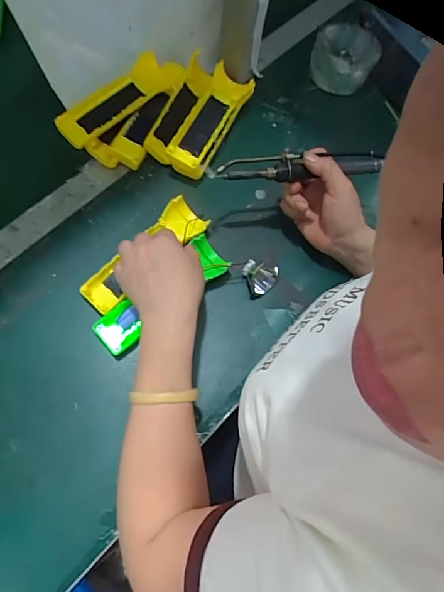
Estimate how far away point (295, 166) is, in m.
0.412
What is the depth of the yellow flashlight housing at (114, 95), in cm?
46.7
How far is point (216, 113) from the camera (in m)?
0.474
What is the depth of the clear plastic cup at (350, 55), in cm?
54.2
